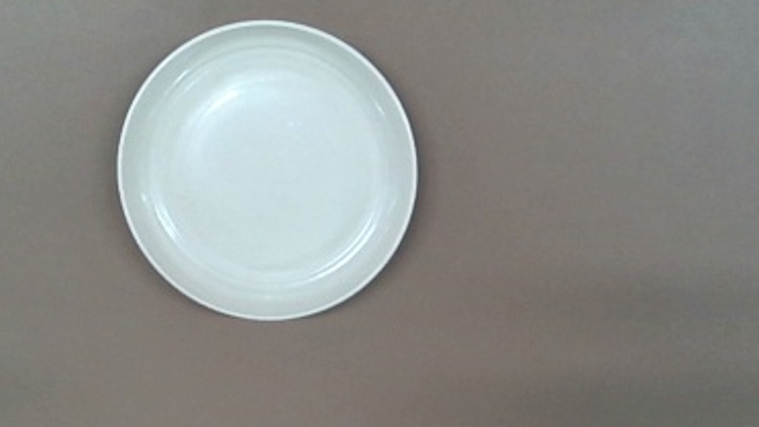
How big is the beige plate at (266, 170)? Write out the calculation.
Physical span ≈ 19.9 cm
Edge pixels: (117, 170), (417, 170)
Span in the image = 417 − 117 = 300 px
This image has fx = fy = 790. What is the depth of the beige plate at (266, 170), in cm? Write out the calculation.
Distance from the camera = focal length × physical span / span in the image = 790 × 19.9 / 300 = 52.4 cm
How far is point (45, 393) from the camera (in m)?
0.585
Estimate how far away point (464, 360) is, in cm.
57.5
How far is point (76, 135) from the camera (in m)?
0.544
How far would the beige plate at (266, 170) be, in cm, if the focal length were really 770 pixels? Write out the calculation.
Distance from the camera = focal length × physical span / span in the image = 770 × 19.9 / 300 = 51.1 cm
